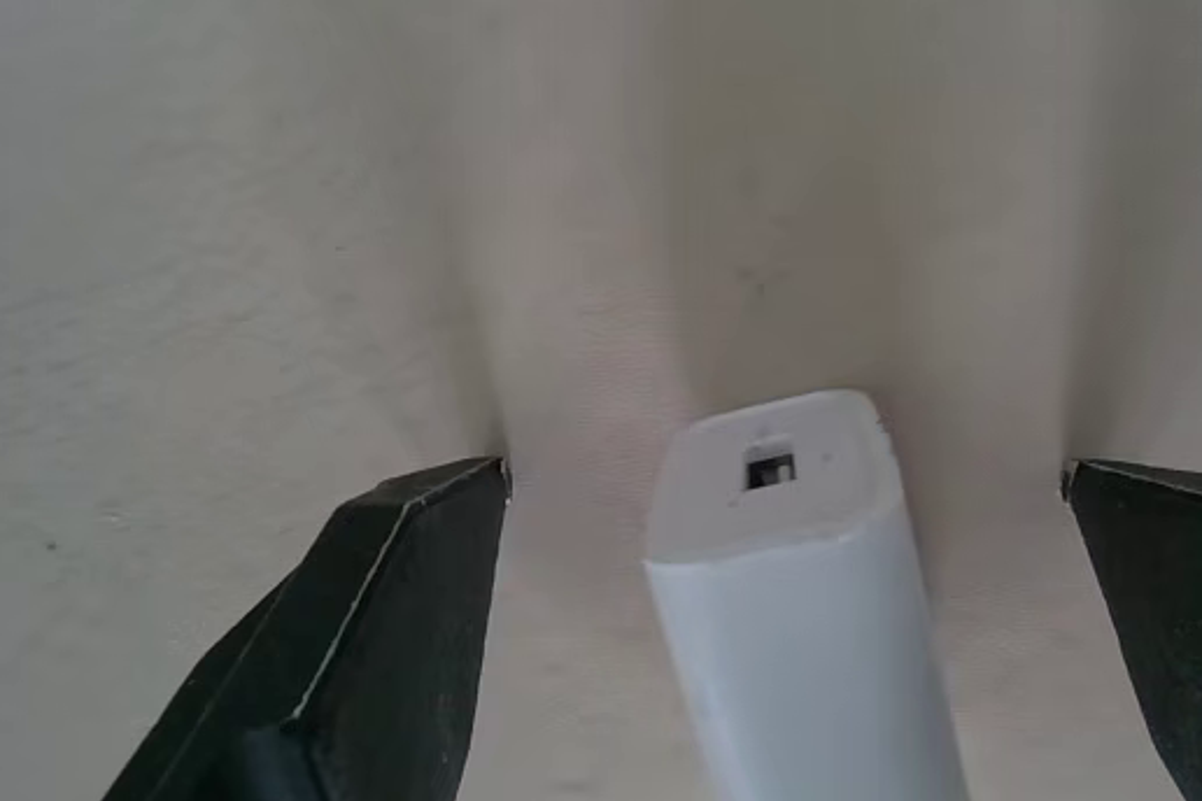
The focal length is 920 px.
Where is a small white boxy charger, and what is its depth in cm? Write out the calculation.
Pixel: (800, 627)
Edges: (685, 697), (931, 642)
Size in pixels = √((931 − 685)² + (697 − 642)²) = 252 px
Real size ≈ 2.3 cm
Distance = focal length × real size / size in pixels = 920 × 2.3 / 252 = 8.4 cm
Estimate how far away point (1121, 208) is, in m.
0.097
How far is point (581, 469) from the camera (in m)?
0.108
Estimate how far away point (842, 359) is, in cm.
10.3
